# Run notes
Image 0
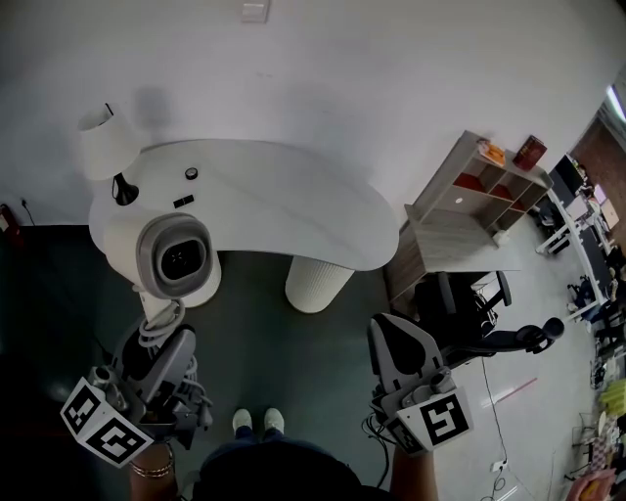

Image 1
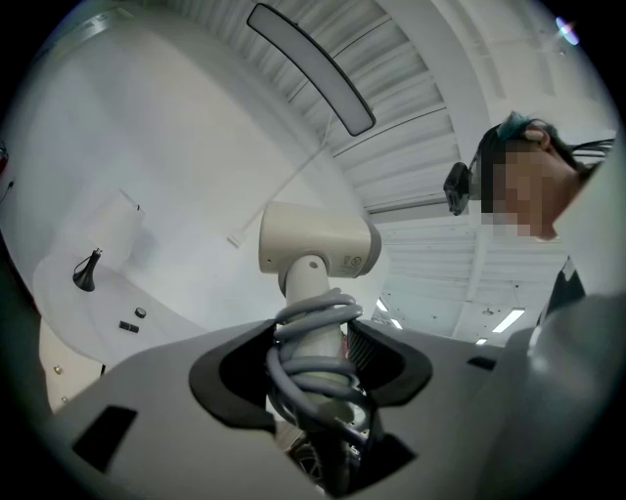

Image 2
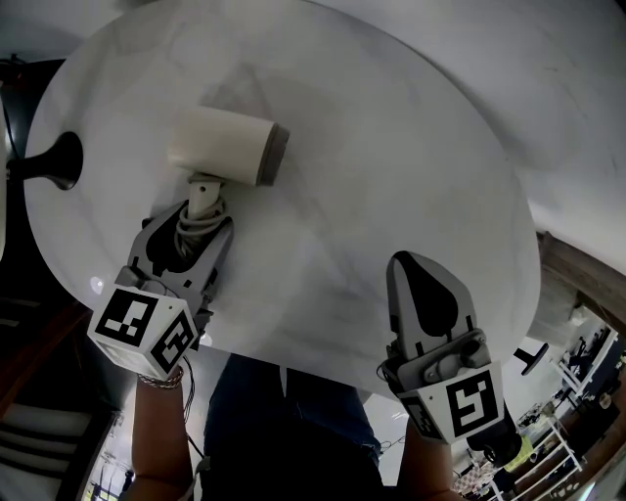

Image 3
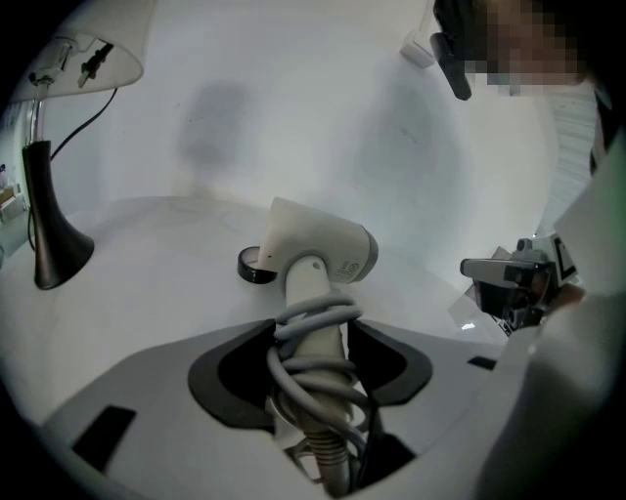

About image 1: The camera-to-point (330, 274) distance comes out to 5 in.
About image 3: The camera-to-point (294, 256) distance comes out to 4 in.
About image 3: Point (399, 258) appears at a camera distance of 16 in.
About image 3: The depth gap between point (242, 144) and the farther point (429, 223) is 5 in.
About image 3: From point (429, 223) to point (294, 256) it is 20 in.
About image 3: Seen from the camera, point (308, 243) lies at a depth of 4 in.
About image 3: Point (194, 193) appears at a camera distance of 13 in.
